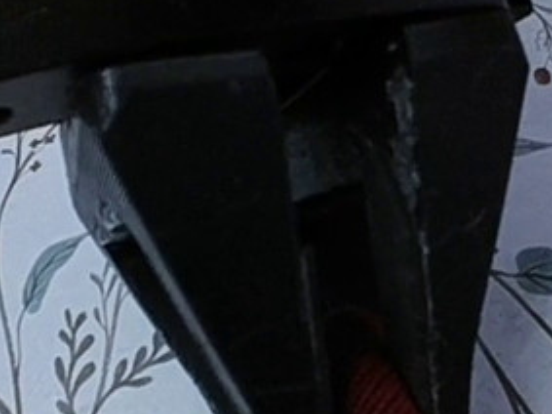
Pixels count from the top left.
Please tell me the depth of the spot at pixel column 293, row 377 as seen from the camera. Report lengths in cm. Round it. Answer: About 8 cm
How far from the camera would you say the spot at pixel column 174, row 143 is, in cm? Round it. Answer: About 7 cm
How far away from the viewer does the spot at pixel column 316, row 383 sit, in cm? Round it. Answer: About 8 cm
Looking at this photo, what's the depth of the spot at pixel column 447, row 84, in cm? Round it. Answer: About 8 cm
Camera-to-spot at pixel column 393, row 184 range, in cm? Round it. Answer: About 8 cm
